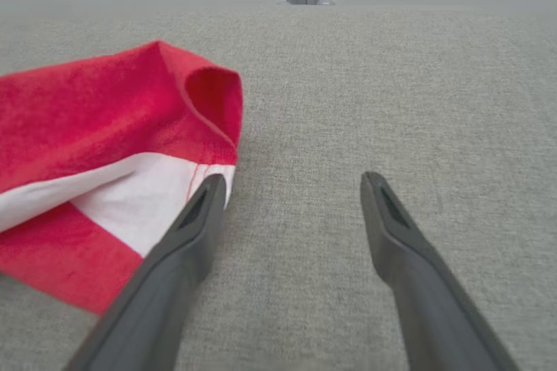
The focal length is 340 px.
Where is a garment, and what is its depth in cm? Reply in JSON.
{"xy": [30, 171], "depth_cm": 11.5}
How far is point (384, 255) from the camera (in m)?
0.085
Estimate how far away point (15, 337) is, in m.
0.115
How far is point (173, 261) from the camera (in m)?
0.072
